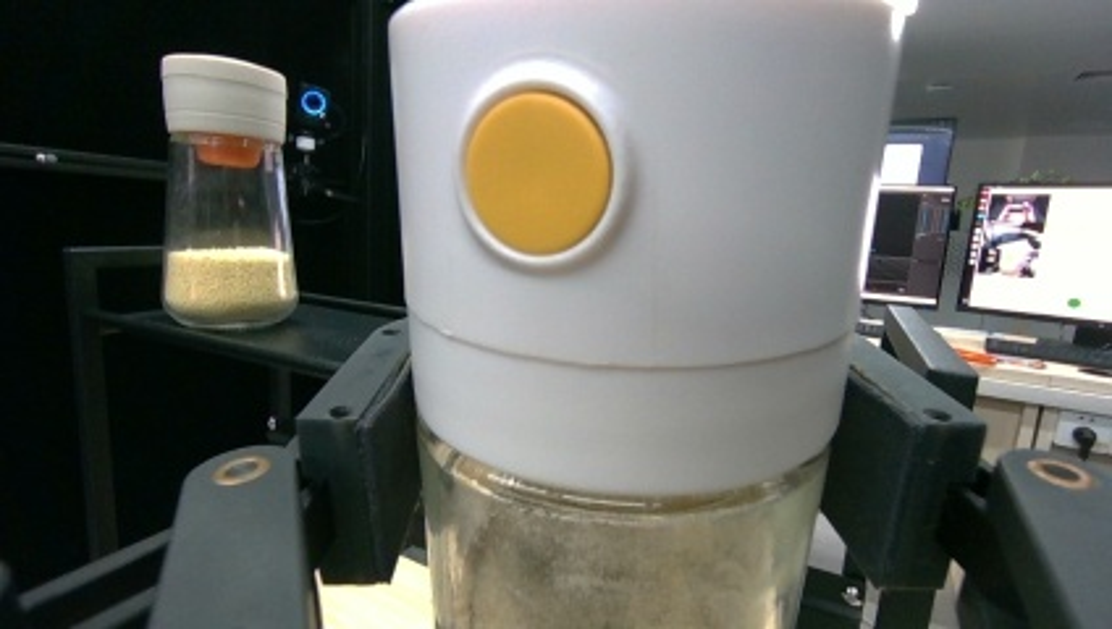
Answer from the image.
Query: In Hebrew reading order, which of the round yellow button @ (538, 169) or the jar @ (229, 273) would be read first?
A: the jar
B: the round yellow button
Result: B
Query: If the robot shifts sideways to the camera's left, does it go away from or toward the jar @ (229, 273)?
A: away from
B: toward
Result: B
